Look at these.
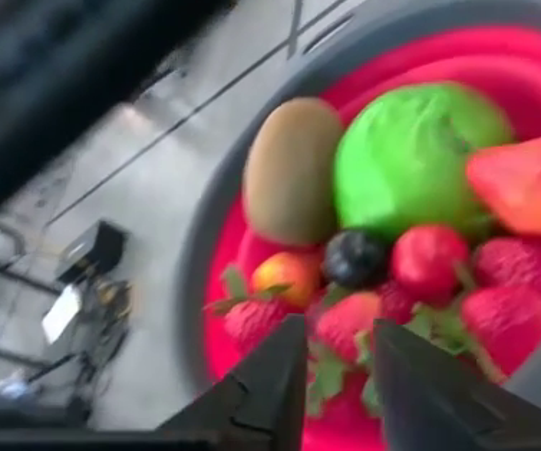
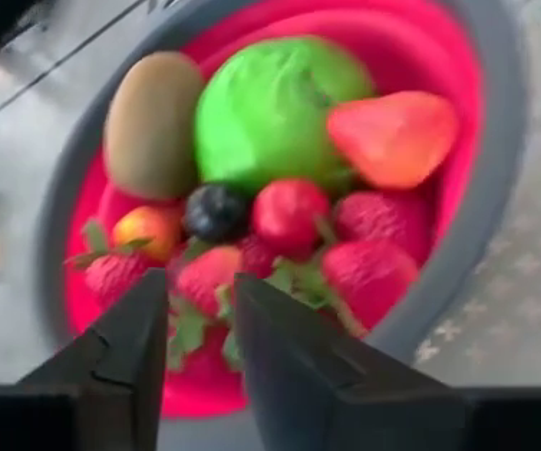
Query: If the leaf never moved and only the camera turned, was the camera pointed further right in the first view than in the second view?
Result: no
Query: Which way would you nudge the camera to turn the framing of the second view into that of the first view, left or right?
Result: left
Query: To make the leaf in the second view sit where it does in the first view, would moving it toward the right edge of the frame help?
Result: yes
